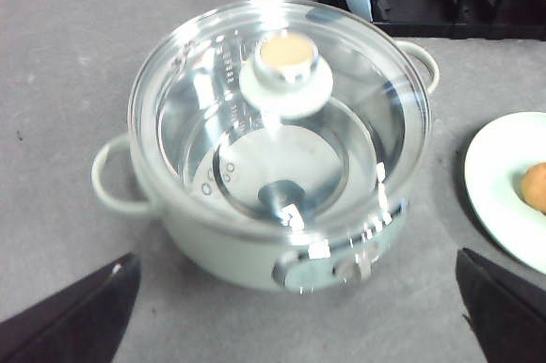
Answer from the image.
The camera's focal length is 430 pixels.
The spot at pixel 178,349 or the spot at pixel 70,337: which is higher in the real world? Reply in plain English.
The spot at pixel 70,337 is higher.
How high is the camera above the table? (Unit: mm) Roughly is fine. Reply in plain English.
It's 414 mm up.
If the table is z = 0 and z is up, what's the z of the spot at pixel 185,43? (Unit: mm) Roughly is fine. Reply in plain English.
Its height is 145 mm.
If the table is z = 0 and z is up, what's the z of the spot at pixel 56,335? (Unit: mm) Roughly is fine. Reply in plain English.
It's 331 mm up.
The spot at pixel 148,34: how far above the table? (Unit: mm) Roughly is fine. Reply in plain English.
It's 0 mm up.
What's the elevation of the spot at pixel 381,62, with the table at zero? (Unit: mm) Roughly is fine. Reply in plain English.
Its height is 127 mm.
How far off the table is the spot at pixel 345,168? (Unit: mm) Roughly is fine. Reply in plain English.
It's 29 mm up.
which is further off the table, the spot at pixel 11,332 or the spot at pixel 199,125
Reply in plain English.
The spot at pixel 11,332 is higher.
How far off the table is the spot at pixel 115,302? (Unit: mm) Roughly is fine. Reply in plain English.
It's 316 mm up.
